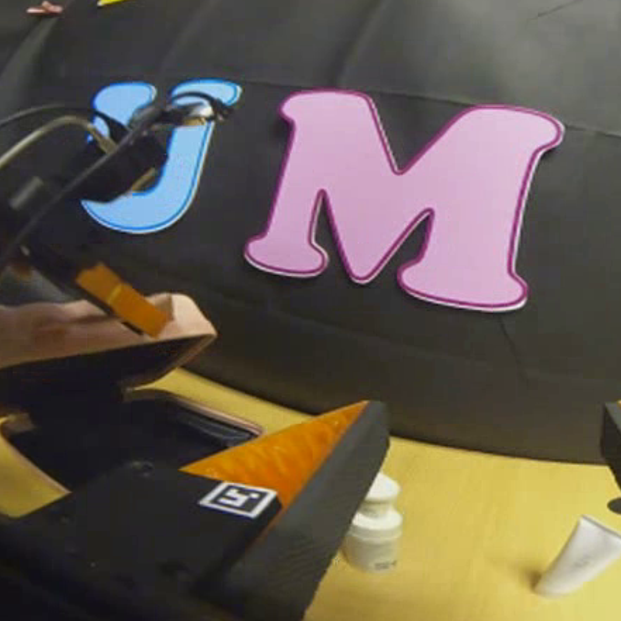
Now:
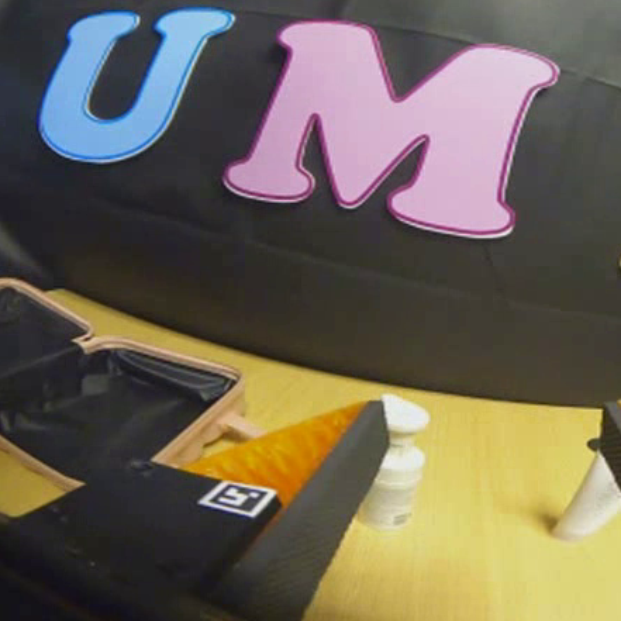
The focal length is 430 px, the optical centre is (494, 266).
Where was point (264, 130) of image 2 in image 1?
[276, 206]
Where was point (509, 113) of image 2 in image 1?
[513, 180]
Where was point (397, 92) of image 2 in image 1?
[399, 163]
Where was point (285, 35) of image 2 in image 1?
[287, 108]
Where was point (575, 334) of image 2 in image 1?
[600, 404]
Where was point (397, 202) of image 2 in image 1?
[407, 277]
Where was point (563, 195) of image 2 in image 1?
[580, 262]
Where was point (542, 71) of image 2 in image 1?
[546, 130]
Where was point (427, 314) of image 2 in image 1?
[445, 386]
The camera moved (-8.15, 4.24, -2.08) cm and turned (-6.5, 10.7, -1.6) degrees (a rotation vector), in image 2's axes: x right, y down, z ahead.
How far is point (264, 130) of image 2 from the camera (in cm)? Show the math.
In image 1: (276, 206)
Lens distortion: too large to triangulate
Estimated depth ≈ 45.4 cm
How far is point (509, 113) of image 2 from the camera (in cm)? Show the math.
In image 1: (513, 180)
Lens distortion: too large to triangulate
Estimated depth ≈ 50.4 cm
